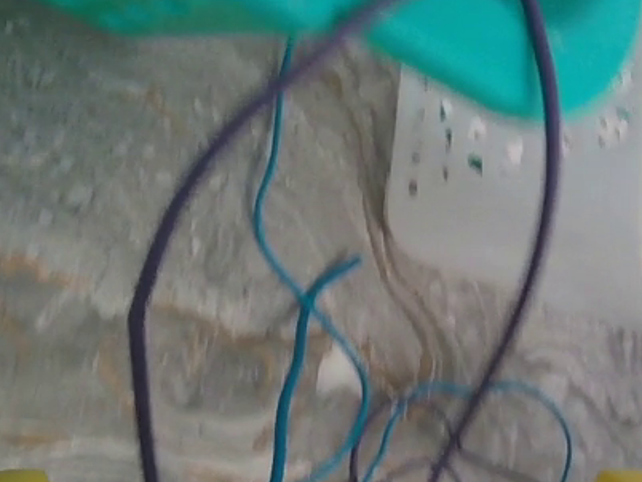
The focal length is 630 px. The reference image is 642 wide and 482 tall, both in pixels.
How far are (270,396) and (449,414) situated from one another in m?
0.084

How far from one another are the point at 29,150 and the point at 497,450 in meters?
0.205

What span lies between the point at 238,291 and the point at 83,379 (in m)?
0.047

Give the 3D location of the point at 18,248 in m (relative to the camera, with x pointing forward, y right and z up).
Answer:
(0.135, -0.066, -0.002)

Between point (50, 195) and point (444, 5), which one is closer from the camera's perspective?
point (444, 5)

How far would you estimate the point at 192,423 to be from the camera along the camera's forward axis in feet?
0.528

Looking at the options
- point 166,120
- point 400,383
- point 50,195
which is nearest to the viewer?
point 50,195

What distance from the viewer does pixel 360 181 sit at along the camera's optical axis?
0.676ft

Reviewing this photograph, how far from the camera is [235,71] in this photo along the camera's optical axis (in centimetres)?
17.6

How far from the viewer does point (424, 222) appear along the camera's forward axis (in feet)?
0.608

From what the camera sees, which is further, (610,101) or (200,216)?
(200,216)

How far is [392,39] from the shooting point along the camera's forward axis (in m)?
0.065

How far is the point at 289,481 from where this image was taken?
181 mm

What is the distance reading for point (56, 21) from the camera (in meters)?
0.144

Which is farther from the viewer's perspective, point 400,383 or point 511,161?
point 400,383

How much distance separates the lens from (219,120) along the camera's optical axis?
0.563ft

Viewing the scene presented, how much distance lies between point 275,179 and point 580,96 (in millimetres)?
107

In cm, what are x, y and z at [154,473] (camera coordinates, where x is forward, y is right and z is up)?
(15.3, -4.2, -5.8)

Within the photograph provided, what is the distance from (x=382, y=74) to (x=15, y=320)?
5.51 inches

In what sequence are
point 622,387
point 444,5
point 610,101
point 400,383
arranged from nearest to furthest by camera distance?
1. point 444,5
2. point 610,101
3. point 400,383
4. point 622,387

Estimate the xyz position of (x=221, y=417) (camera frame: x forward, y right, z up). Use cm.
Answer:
(16.7, -2.7, -4.8)

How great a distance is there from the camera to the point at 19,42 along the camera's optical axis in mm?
138

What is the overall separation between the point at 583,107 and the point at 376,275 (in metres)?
0.126
